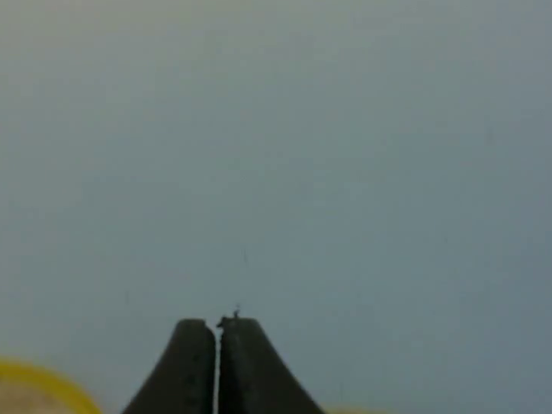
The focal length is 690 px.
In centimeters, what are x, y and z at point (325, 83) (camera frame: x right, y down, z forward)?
(4.1, -10.4, 58.5)

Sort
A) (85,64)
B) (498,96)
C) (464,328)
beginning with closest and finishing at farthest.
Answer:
1. (85,64)
2. (498,96)
3. (464,328)

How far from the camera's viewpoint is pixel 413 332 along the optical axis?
2.179ft

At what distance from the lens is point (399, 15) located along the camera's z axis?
0.577 meters

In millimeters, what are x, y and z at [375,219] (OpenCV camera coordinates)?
(88, 11, 626)

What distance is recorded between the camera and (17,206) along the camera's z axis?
1.917 ft

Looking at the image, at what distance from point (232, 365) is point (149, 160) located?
503 mm

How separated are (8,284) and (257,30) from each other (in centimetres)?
31.4

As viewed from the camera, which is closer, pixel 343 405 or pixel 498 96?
pixel 498 96

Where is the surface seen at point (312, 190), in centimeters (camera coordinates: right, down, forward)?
(3.2, -1.5, 61.1)

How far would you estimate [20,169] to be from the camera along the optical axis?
1.890ft

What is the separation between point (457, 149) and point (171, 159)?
0.249 meters

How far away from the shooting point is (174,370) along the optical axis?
0.094m

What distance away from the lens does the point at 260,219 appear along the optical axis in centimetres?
61.2

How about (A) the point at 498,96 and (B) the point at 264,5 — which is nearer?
(B) the point at 264,5

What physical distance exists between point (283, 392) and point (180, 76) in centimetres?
50.2

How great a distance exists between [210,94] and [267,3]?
0.286 feet

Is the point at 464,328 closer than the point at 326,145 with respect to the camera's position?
No

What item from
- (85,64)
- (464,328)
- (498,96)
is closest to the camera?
(85,64)

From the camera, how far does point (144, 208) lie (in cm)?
60.0

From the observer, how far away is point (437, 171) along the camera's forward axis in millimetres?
622

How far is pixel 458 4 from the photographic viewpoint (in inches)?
22.92

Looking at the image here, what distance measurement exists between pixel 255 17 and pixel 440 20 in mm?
152
